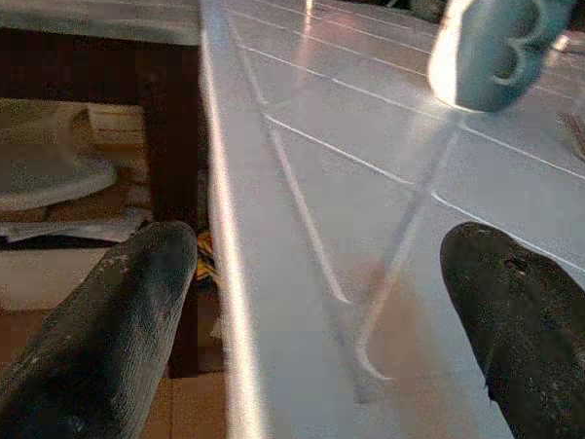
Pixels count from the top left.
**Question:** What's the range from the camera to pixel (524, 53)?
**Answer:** The camera is 0.255 meters from pixel (524, 53).

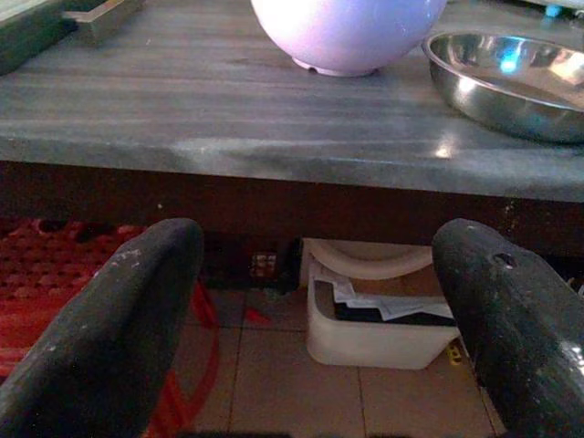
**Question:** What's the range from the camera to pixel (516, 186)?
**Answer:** The camera is 0.221 meters from pixel (516, 186).

